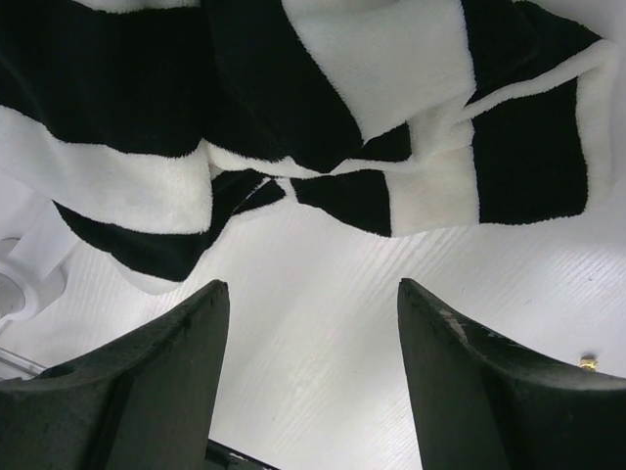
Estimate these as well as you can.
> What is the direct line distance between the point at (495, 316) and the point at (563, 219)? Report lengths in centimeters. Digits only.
8
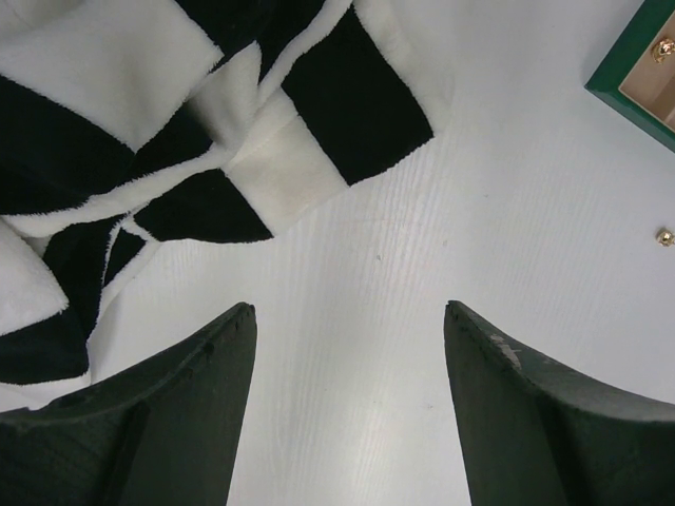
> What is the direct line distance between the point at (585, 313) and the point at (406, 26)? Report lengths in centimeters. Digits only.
24
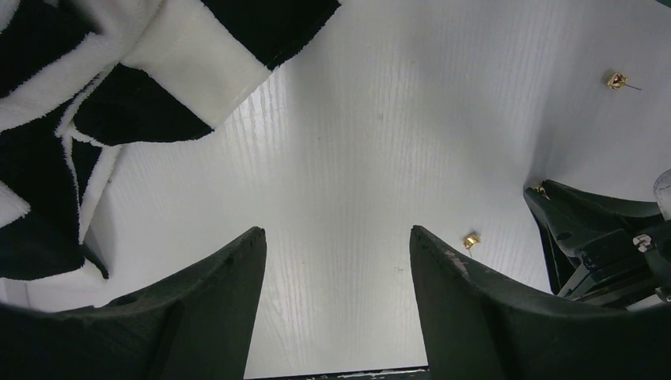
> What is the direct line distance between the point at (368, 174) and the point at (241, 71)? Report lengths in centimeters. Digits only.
11
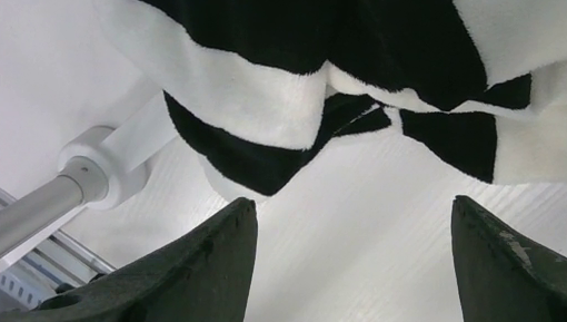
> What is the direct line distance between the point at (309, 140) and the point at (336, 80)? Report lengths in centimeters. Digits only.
4
